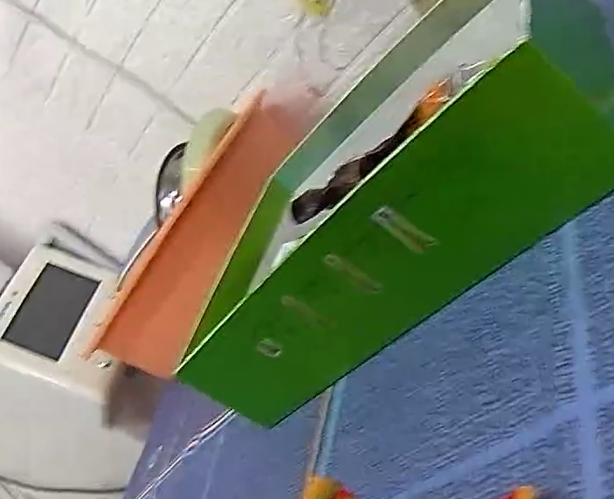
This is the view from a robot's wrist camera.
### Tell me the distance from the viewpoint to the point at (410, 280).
28.5 centimetres.

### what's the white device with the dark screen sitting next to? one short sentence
It's next to the orange panel.

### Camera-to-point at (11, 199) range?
97.4 centimetres.

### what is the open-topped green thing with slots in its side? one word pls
Box

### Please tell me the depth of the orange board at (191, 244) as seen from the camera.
58.9 centimetres.

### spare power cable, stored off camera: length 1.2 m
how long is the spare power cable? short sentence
The spare power cable is 1.2 m long.

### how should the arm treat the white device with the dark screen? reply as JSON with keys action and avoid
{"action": "leave it in place and move slowly near it", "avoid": "pressing or bumping the screen"}

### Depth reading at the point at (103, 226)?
97.0 centimetres.

